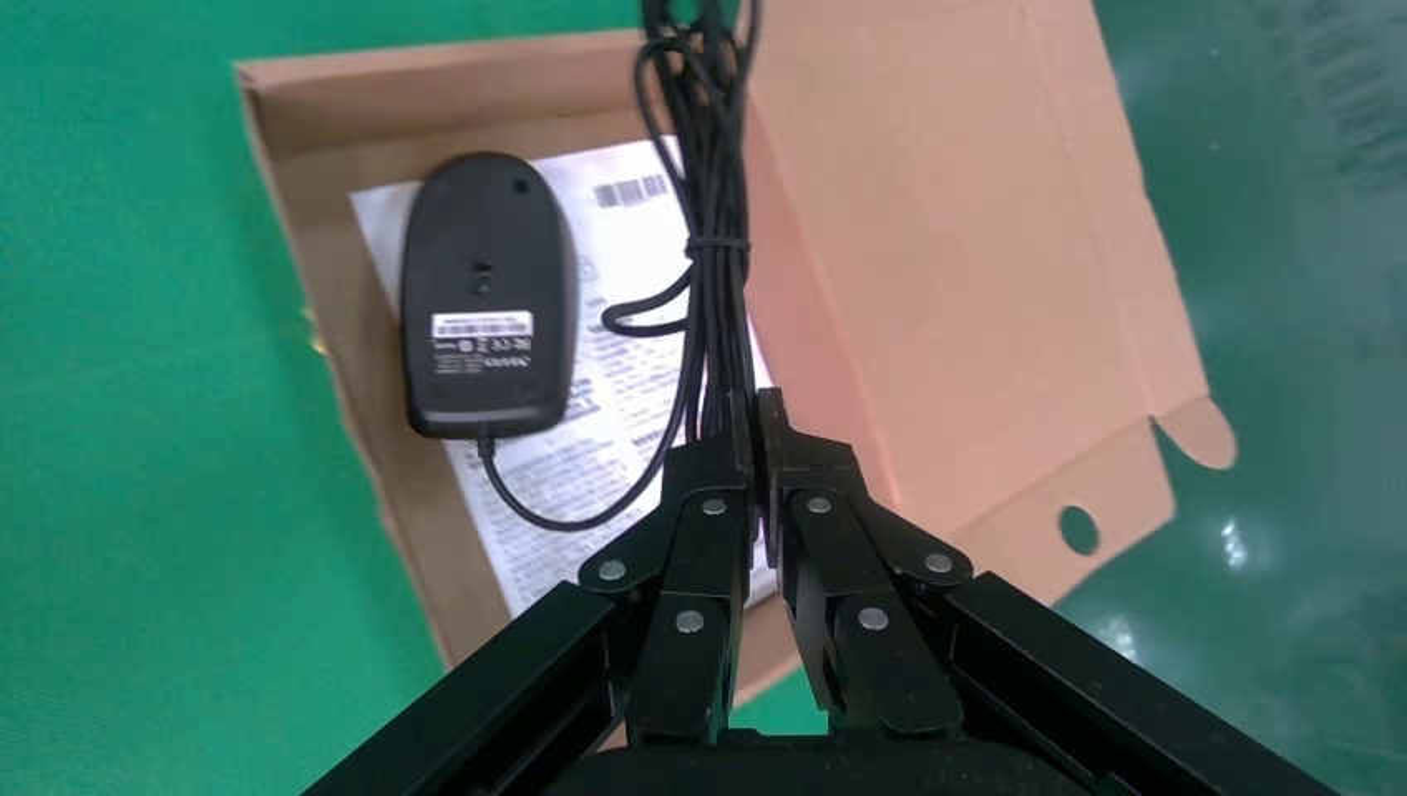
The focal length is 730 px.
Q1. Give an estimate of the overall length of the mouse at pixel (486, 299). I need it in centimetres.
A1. I'd say 10.7 cm.

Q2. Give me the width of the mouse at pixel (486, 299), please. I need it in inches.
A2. I'd estimate 2.5 in.

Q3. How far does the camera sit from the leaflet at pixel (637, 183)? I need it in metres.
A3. About 0.326 m from the camera.

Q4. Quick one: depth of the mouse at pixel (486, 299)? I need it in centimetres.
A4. Roughly 26.1 cm.

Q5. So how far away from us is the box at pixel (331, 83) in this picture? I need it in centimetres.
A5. That's 22.5 cm.

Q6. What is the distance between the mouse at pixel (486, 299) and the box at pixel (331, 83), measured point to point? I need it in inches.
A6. Straight line: 3.2 in.

